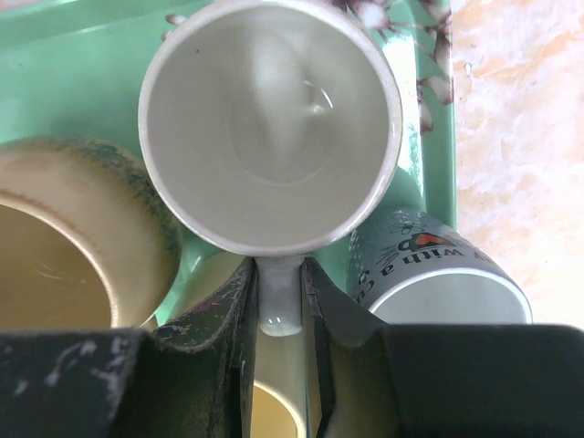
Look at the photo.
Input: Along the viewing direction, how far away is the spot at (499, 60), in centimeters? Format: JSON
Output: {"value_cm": 18.0}
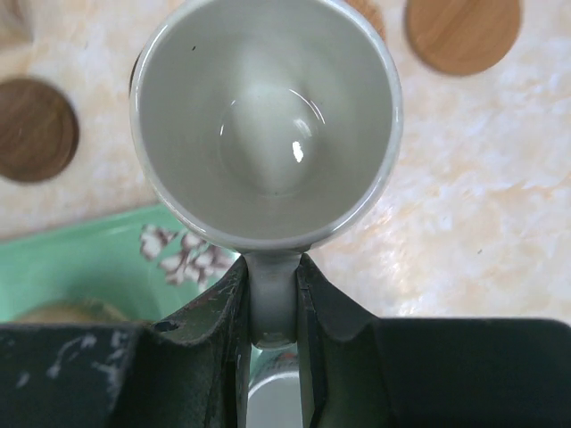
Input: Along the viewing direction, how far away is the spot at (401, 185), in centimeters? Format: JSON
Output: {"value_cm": 29.0}
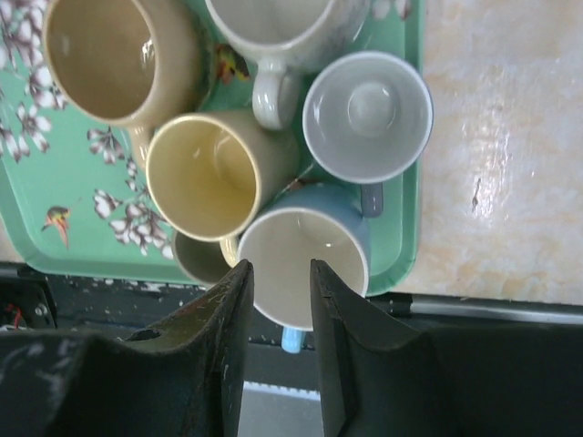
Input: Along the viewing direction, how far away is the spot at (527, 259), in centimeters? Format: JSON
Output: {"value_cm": 27.9}
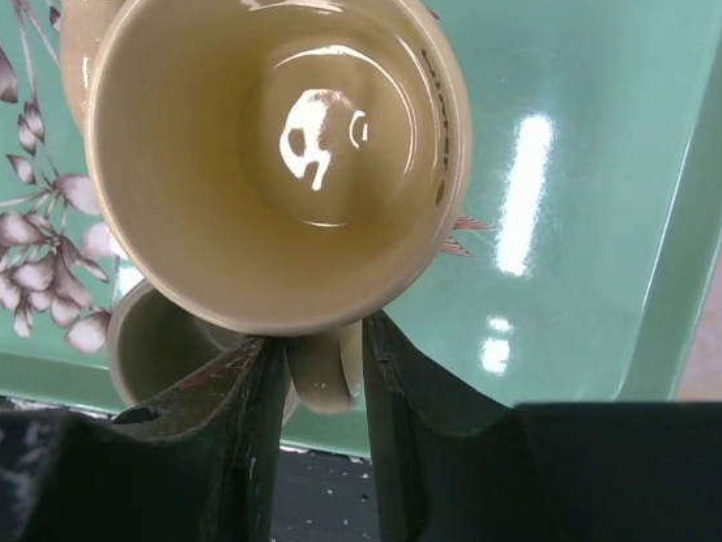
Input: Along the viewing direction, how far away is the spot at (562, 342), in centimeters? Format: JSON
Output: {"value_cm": 21.0}
